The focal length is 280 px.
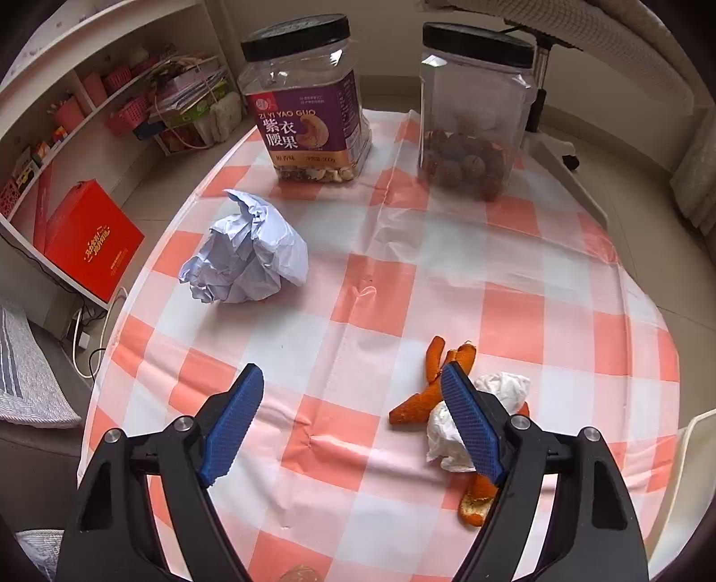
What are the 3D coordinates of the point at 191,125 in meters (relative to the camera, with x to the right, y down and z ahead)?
(-0.622, -0.662, 0.778)

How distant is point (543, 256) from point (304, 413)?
0.228 m

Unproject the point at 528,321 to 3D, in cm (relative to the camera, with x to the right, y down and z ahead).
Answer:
(13.2, 1.9, 17.6)

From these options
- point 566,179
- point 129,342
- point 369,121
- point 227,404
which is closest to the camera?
point 227,404

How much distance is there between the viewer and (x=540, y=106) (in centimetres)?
37.9

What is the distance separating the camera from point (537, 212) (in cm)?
21.7

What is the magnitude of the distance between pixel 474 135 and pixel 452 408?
210 mm

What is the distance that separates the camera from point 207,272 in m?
0.179

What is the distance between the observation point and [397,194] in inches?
9.50

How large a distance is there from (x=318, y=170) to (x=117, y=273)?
0.779 metres

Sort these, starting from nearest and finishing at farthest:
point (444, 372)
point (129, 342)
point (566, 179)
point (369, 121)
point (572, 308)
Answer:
point (444, 372)
point (572, 308)
point (129, 342)
point (369, 121)
point (566, 179)

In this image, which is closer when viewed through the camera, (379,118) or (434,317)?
(434,317)

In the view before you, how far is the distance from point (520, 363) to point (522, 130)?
0.616ft

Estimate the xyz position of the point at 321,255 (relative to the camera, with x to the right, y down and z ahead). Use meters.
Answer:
(-0.025, -0.033, 0.222)

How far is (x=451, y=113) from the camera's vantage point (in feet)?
0.566

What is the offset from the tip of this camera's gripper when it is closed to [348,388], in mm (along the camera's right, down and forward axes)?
(-2, 25, 43)

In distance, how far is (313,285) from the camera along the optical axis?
212 mm

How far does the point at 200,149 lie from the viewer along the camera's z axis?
2.912 feet

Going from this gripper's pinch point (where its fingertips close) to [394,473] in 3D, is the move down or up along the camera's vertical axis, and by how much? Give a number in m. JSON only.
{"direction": "down", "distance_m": 0.076}

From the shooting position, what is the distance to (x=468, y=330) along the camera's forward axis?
0.181 m

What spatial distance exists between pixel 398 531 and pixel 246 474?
0.109 metres

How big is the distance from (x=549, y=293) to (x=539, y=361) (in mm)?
58

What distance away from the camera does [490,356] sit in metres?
0.171

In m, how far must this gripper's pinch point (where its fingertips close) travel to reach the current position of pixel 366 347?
0.056

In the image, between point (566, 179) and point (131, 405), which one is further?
point (566, 179)

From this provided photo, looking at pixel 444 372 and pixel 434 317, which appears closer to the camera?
pixel 444 372

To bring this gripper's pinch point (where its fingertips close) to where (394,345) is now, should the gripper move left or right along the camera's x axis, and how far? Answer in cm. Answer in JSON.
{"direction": "right", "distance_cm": 2.8}
